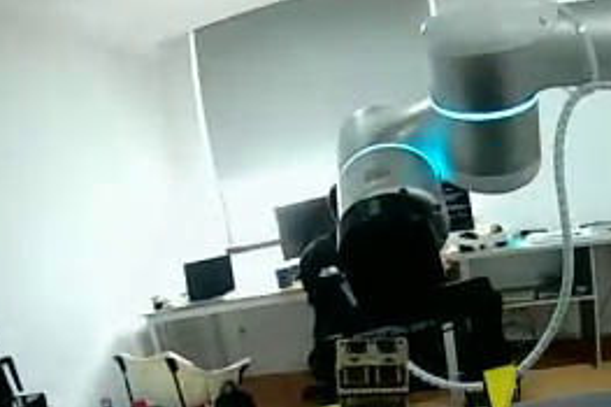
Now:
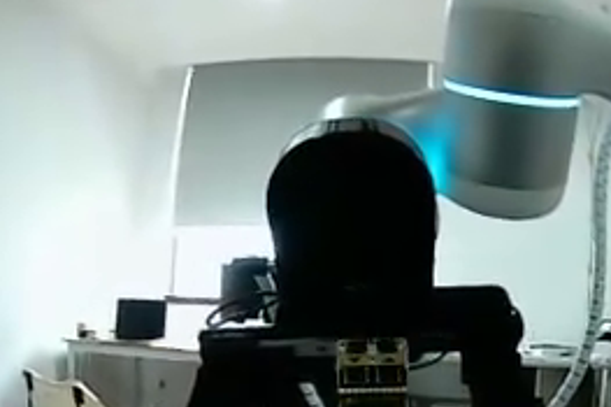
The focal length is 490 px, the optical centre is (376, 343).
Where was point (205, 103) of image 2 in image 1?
[215, 61]
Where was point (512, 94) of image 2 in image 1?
[483, 112]
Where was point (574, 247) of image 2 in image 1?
[605, 124]
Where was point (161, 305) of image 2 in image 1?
[225, 260]
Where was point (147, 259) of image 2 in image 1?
[199, 217]
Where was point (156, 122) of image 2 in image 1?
[174, 88]
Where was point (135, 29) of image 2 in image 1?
[127, 16]
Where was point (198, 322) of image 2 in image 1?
[265, 267]
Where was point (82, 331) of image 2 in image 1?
[157, 303]
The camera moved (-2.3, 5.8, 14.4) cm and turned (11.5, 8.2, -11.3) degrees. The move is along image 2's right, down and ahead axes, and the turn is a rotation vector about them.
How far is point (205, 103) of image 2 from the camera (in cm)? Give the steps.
Match in image 1: (215, 61)
Lens distortion: too large to triangulate
Depth: about 287.9 cm
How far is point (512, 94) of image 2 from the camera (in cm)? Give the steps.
Match in image 1: (483, 112)
Lens distortion: too large to triangulate
Depth: about 27.2 cm
